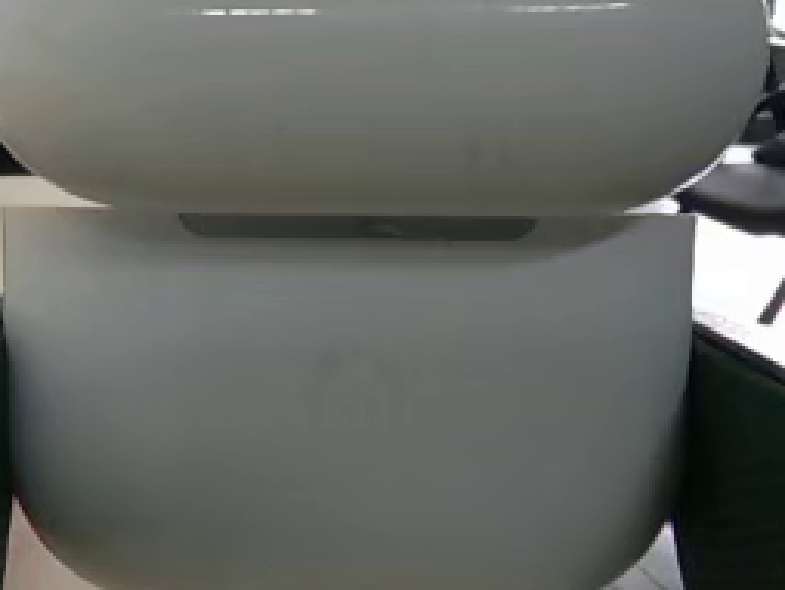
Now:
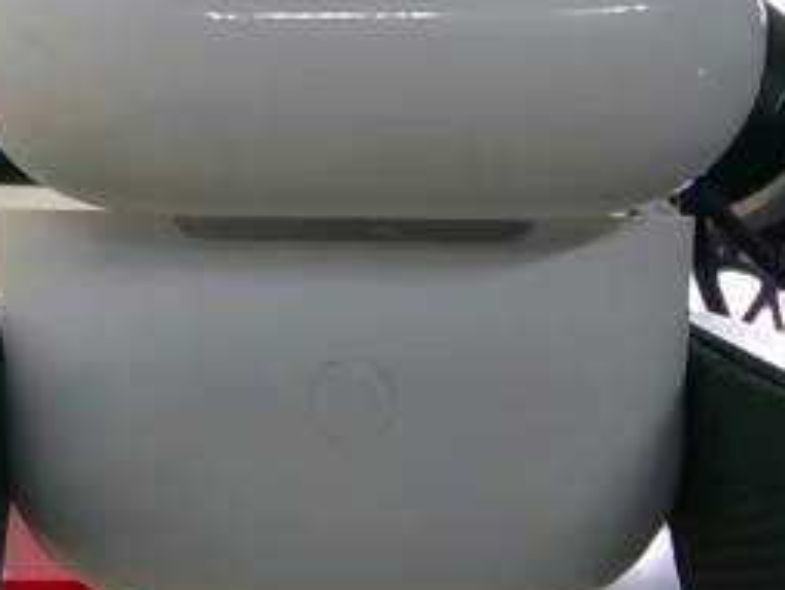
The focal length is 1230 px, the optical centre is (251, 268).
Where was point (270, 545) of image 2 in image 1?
moved
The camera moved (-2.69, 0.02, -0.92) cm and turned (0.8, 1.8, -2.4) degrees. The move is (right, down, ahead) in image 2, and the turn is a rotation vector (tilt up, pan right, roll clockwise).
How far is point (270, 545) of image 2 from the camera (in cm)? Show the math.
Match in image 1: it moved, so can't triangulate
Depth ≈ 8.6 cm
